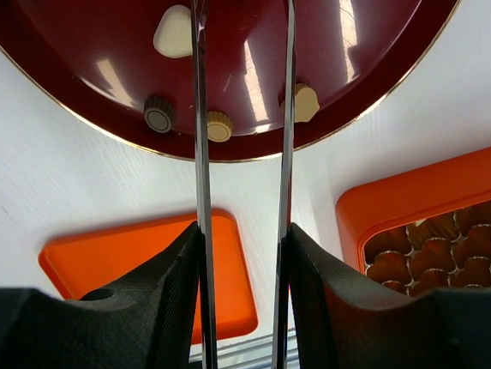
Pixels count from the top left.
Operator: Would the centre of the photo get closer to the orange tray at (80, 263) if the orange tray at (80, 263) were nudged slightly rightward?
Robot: yes
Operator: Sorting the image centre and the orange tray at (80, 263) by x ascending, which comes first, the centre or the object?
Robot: the object
